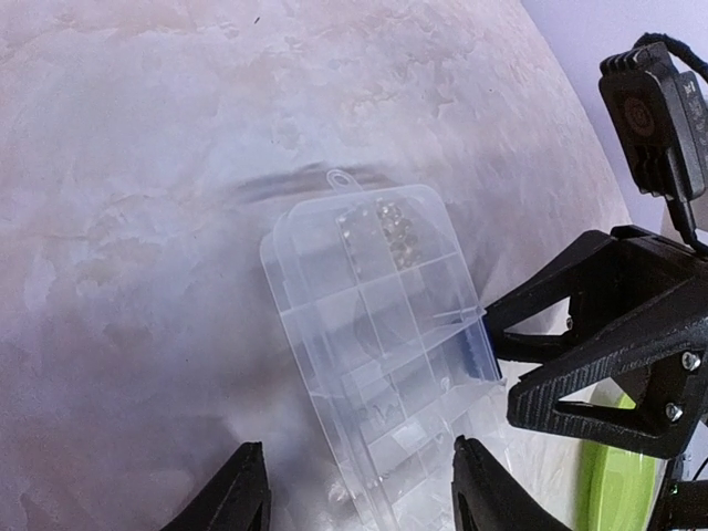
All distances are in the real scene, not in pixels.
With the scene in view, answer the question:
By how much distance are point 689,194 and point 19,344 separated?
201 millimetres

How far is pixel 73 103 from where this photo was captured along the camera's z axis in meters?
0.088

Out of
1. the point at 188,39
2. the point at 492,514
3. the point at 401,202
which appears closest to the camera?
the point at 492,514

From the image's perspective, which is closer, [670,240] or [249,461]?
[249,461]

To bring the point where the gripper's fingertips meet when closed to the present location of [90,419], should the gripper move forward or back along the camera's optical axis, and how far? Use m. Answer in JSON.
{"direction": "back", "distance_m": 0.019}

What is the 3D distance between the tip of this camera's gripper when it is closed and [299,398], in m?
0.026

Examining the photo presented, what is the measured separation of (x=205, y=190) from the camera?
0.357 feet

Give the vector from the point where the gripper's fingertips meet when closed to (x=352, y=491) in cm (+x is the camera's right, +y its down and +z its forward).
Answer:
(-0.2, 2.1, 1.6)

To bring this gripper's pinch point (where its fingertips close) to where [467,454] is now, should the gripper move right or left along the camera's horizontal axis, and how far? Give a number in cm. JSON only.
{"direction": "right", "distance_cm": 2.5}

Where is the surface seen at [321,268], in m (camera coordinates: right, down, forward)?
(-0.011, 0.001, 0.124)

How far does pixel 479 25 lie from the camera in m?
0.267

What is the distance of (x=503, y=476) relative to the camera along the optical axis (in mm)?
70

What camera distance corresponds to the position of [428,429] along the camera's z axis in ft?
0.435

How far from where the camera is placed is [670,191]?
0.103 meters

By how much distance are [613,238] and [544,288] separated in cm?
3.9

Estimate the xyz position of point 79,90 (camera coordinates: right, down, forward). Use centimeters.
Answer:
(-8.4, -5.4, 9.0)

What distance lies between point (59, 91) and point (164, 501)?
12.0cm

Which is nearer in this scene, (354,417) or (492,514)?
(492,514)

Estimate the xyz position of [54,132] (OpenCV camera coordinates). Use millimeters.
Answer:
(-86, -38, 84)

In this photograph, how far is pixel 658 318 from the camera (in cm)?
9.4

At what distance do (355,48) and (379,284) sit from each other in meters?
0.114

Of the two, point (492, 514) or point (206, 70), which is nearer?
point (492, 514)

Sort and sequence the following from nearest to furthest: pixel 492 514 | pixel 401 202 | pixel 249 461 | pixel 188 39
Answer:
pixel 492 514 < pixel 249 461 < pixel 188 39 < pixel 401 202

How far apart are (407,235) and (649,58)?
0.363ft

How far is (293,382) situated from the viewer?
4.32 inches

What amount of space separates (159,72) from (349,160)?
0.250 ft

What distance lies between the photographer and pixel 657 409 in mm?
103
